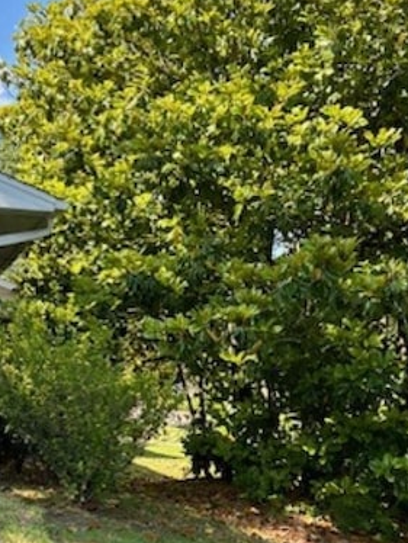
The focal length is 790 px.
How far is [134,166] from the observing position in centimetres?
882

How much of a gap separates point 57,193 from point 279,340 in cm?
358

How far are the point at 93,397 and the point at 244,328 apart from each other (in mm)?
1655

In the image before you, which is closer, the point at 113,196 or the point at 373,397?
the point at 373,397

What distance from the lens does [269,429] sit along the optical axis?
861 cm

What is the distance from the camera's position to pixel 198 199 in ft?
28.3

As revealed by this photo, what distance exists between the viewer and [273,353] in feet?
25.1

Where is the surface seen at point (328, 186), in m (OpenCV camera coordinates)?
(1.12, -0.74, 7.50)

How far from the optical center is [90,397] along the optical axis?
6.62 m

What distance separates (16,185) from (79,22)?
4.42 meters

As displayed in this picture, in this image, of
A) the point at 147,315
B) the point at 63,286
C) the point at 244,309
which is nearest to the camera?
the point at 244,309

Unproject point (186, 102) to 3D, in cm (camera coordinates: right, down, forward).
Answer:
(-20, -171, 856)

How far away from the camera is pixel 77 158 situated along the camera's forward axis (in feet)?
34.3

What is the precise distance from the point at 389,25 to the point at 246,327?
122 inches

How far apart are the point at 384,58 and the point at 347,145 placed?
3.47ft

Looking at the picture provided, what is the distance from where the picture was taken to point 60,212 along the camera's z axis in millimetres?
8596

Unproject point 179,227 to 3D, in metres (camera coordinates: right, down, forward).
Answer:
(-0.27, -0.44, 8.38)

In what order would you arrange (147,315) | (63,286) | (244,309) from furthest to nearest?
(63,286) → (147,315) → (244,309)

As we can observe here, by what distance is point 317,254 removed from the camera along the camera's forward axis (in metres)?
7.05

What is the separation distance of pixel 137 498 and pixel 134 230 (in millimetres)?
3039

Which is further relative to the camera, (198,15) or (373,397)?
(198,15)

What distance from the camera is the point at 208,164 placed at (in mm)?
8331

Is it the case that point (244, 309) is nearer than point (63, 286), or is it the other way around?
point (244, 309)
